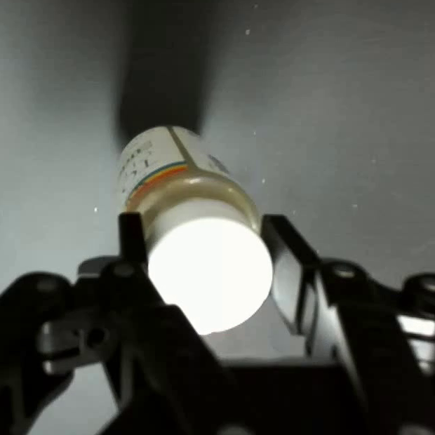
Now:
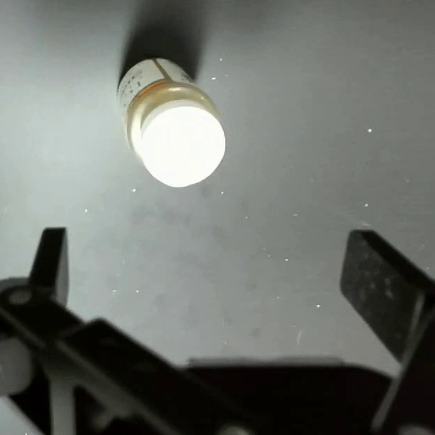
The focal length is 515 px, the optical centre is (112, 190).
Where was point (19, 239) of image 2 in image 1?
[14, 250]
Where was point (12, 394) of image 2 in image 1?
on the gripper
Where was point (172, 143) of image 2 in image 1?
moved
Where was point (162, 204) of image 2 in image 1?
hidden
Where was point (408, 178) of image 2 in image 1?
out of view
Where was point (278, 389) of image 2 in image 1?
on the gripper
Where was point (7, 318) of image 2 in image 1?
on the gripper
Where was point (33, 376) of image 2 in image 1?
on the gripper
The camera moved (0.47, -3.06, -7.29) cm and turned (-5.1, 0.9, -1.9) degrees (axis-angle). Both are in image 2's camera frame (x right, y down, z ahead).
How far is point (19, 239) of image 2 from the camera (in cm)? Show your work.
Match in image 1: (14, 250)
Lens distortion: small
Corrected for the turn = (14, 250) rotated by (5.1, -0.9, 1.9) degrees = (5, 201)
Disparity in y = 201 - 239 = -38 px
Pixels from centre = 201 - 190 = 11 px
Depth = (focal length × move down - pixels from centre × move ahead) / disparity = (515 × (-3.06) - 11 × (-7.29)) / (-38) = (-1575.9 - (-80.19)) / (-38) = -1495.71 / (-38) = 39.4 cm
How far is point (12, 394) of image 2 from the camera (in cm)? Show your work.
Match in image 1: it moves with the camera, so can't triangulate
Depth by eye ≈ 11.5 cm
